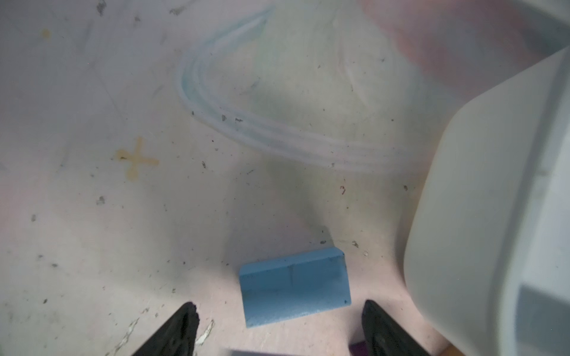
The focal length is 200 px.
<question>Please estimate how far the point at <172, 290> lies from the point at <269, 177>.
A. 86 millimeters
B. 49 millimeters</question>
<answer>A</answer>
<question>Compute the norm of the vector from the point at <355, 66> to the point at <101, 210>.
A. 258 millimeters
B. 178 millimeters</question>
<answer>B</answer>
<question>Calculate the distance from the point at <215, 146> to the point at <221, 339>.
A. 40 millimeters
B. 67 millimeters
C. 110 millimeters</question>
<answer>C</answer>
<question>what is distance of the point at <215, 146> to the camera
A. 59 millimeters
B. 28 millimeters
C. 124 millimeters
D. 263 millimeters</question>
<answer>C</answer>
